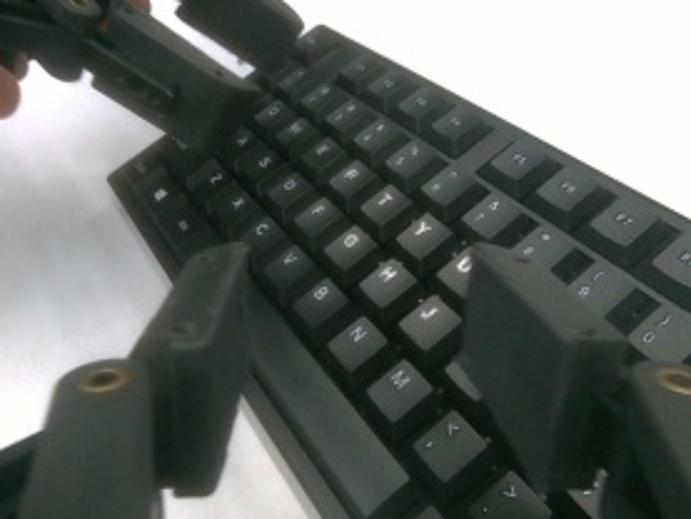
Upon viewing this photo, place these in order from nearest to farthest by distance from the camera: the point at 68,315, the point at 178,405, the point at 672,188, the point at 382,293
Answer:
the point at 178,405
the point at 382,293
the point at 672,188
the point at 68,315

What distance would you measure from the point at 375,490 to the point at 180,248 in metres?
0.112

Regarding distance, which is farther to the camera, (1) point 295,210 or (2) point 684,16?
(2) point 684,16

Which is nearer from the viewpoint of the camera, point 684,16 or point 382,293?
point 382,293

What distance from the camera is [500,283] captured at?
8.7 centimetres

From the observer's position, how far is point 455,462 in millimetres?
132

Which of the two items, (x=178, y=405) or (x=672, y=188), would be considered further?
(x=672, y=188)

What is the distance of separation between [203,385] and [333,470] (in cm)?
8.5

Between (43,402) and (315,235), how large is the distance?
0.119m

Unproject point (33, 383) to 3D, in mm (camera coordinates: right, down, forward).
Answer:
(-120, 47, 200)

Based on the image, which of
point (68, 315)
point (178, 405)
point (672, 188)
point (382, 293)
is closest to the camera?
point (178, 405)

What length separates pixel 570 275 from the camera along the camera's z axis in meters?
0.154

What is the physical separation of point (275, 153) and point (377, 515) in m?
0.142

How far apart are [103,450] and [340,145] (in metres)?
0.173

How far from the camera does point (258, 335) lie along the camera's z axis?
0.556 ft

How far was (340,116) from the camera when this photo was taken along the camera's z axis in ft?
0.703

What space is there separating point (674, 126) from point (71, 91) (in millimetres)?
316

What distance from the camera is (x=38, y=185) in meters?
0.272

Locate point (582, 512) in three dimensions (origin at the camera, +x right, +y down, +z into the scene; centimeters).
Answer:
(5.1, 5.5, 12.2)

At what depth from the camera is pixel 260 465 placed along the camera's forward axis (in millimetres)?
164

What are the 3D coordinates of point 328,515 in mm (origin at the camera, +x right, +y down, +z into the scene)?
(-5, 64, 138)

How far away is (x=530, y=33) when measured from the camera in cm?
25.0

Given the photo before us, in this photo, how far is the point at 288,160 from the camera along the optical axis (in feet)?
0.699
